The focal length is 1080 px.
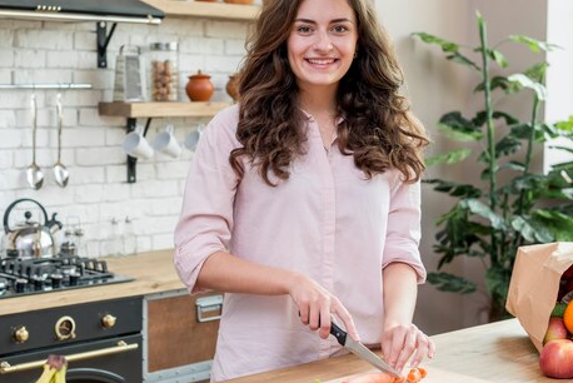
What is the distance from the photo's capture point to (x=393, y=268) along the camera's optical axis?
2606 mm

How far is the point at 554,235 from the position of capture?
454cm

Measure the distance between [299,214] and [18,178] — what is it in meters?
1.93

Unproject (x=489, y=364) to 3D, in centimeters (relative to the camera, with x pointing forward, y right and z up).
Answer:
(242, 45, -39)

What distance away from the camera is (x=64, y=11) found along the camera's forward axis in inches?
144

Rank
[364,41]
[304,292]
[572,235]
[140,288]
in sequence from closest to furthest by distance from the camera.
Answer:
1. [304,292]
2. [364,41]
3. [140,288]
4. [572,235]

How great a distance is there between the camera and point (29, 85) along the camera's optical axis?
406cm

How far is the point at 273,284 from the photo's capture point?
2.27 m

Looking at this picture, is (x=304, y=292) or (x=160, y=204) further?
(x=160, y=204)

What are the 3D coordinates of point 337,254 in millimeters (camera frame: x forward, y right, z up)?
(2513, 117, -146)

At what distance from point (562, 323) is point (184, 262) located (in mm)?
863

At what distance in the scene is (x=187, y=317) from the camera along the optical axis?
12.8ft

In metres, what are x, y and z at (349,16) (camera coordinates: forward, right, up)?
(2.49, 0.14, 0.40)

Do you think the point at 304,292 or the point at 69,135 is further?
the point at 69,135

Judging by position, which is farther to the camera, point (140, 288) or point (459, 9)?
point (459, 9)

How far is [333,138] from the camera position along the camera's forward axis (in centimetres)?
255

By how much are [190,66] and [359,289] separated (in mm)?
2285

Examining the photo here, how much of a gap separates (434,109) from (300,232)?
2755mm

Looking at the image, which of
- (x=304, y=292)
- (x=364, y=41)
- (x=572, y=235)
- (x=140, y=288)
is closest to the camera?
(x=304, y=292)

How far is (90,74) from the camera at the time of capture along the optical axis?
428cm

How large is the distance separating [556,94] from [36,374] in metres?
2.72

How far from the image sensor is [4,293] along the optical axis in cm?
346

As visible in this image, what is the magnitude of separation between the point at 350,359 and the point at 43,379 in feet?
3.00
